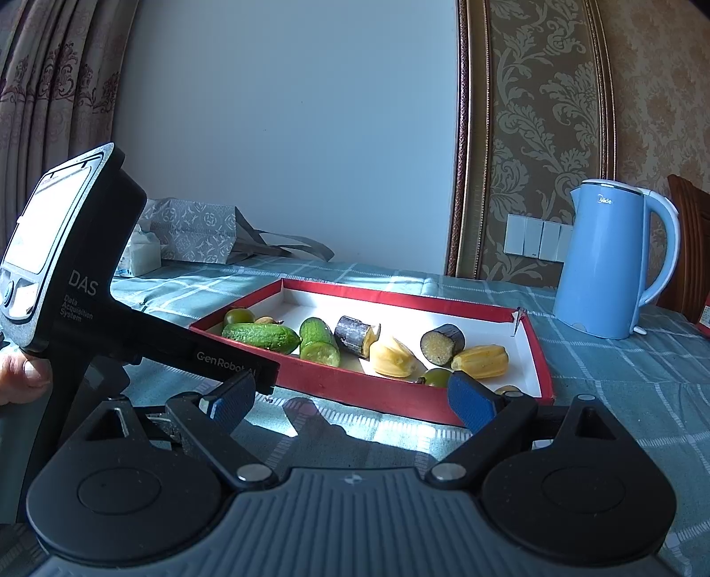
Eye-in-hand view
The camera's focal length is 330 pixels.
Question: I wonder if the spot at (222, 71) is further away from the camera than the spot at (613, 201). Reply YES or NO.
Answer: YES

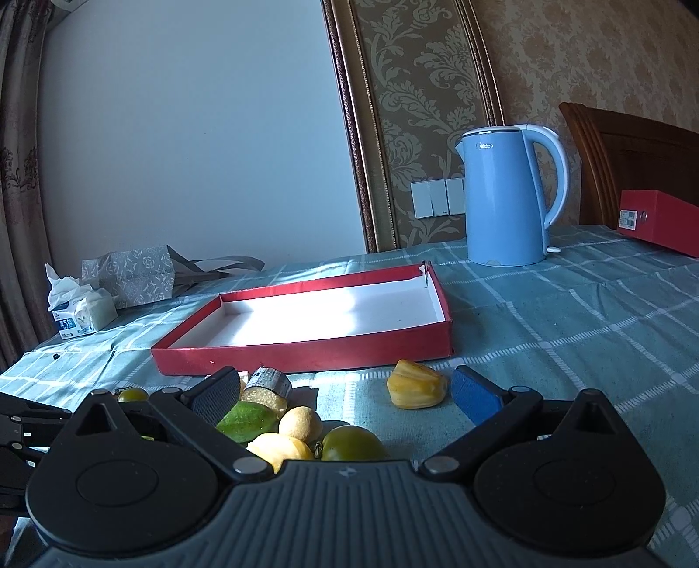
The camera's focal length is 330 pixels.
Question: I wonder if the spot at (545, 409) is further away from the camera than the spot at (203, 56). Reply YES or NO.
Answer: NO

